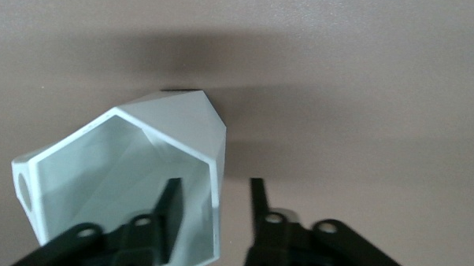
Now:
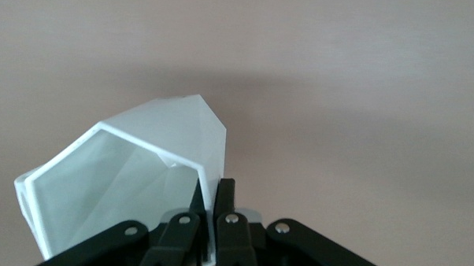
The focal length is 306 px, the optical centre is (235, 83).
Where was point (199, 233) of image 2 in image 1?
on the gripper
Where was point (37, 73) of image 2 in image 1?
out of view
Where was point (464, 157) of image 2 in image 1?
[272, 98]
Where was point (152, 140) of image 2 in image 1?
moved
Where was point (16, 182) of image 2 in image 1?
moved
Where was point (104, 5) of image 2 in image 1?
out of view
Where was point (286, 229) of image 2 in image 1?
on the gripper
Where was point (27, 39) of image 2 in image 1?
out of view
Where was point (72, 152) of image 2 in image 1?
moved
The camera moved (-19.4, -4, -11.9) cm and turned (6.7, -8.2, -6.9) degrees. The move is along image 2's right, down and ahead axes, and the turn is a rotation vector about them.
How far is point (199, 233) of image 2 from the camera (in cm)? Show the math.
In image 1: it moves with the camera, so can't triangulate
Estimated depth: about 11.5 cm
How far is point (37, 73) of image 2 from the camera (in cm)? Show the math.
In image 1: out of view, so can't triangulate
Estimated depth: about 44.2 cm
